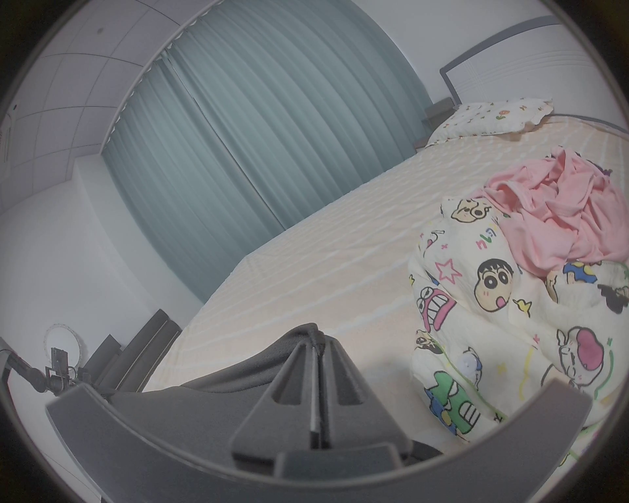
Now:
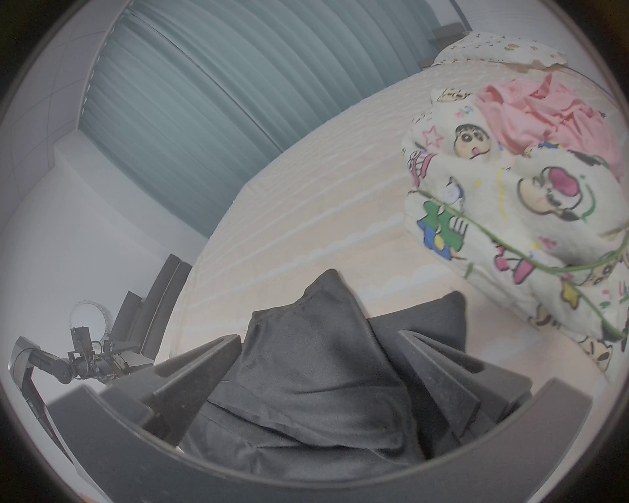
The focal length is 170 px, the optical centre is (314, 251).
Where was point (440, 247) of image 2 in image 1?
[447, 422]
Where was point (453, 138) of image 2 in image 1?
[474, 280]
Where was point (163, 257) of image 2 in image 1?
[152, 309]
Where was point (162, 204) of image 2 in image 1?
[162, 257]
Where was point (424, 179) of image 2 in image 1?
[436, 332]
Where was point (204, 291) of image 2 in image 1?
[184, 377]
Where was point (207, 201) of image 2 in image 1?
[206, 264]
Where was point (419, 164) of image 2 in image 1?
[432, 312]
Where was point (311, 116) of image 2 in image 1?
[313, 196]
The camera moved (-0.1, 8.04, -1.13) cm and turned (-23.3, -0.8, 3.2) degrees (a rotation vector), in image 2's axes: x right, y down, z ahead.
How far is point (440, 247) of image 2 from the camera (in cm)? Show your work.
Match in image 1: (447, 422)
Lens distortion: too large to triangulate
Depth by eye ≈ 11.4 cm
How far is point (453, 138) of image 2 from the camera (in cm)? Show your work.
Match in image 1: (474, 280)
Lens distortion: too large to triangulate
Depth by eye ≈ 11.2 cm
